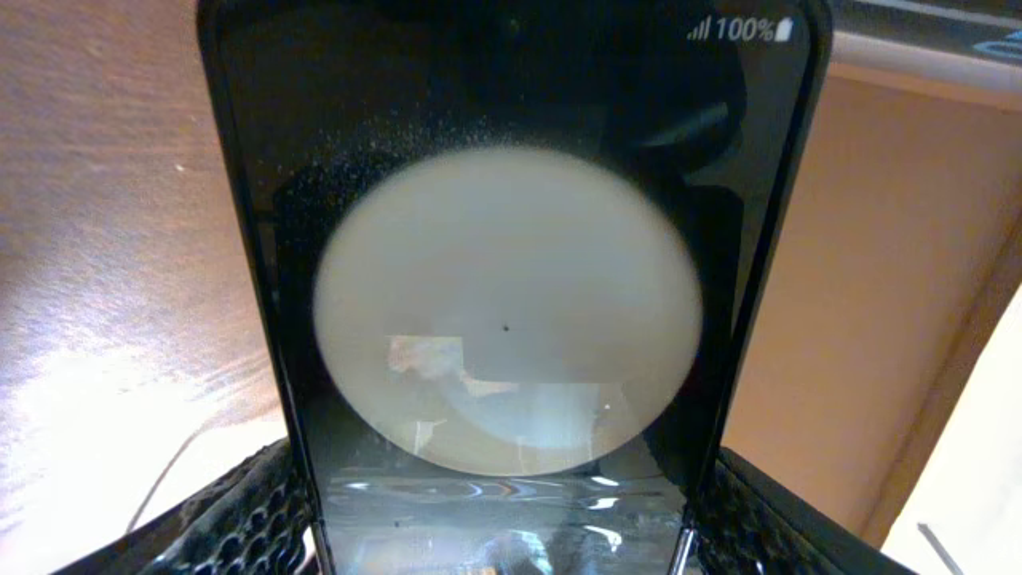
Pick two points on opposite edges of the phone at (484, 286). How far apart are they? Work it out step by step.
Real span ≈ 7.3 cm
Endpoints: (256, 286), (762, 286)
Apparent span = 762 - 256 = 506 px
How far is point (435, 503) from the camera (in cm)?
9.2
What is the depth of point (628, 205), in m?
0.07
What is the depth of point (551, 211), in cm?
6.9
